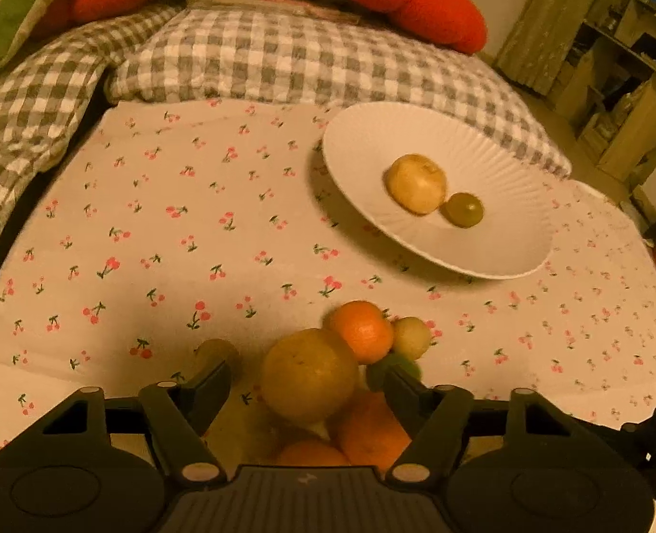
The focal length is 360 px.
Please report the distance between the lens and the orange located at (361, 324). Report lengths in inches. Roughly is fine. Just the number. 7
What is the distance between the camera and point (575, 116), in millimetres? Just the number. 1747
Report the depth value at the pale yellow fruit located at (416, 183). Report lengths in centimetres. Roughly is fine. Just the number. 25
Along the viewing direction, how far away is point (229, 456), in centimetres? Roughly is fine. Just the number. 16
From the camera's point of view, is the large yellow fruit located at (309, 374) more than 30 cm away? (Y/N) N
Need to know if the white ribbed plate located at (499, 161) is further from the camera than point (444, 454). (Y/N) Y
